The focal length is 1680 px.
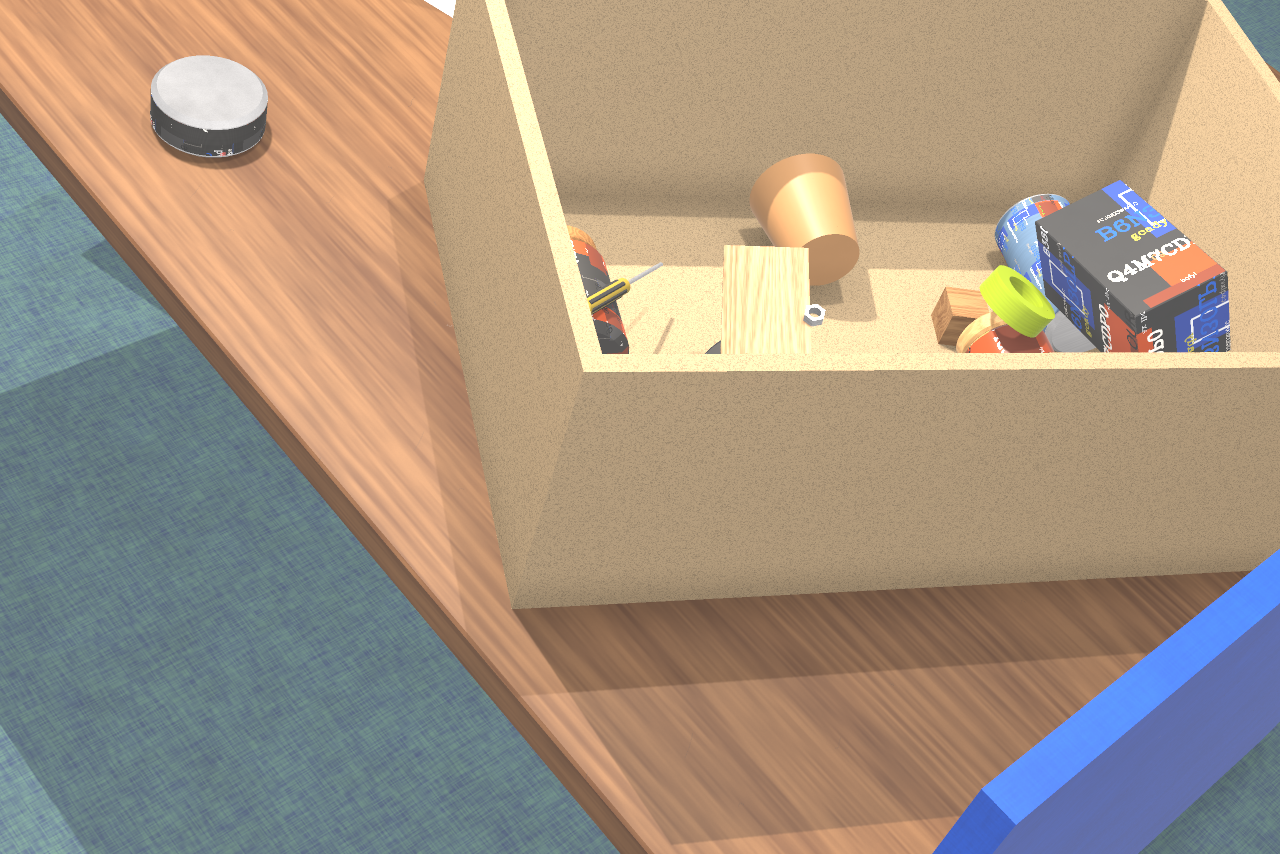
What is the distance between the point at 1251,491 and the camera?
114.0 cm

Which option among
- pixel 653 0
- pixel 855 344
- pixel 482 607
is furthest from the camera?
pixel 855 344

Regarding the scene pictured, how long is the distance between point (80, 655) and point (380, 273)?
0.763m

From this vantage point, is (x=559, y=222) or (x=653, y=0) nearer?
(x=559, y=222)

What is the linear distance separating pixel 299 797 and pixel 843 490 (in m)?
0.900

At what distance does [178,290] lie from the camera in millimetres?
1164

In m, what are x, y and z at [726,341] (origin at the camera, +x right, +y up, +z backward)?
(0.057, 0.056, -1.103)

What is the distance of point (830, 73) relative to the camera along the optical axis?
1287 mm

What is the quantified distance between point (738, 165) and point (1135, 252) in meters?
0.324

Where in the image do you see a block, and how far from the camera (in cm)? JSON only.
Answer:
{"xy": [956, 313], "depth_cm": 128.6}

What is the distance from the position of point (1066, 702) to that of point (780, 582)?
205 mm

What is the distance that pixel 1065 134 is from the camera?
1.395 meters

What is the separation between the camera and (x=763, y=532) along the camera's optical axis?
1048mm

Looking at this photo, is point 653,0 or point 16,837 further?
point 16,837

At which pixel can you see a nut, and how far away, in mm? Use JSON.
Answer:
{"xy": [815, 310], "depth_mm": 1119}

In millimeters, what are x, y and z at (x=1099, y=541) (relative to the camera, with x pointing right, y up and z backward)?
(313, -78, -1147)

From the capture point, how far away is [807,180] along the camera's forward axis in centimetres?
128.5

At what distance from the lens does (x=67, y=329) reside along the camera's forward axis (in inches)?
80.85

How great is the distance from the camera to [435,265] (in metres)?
1.239
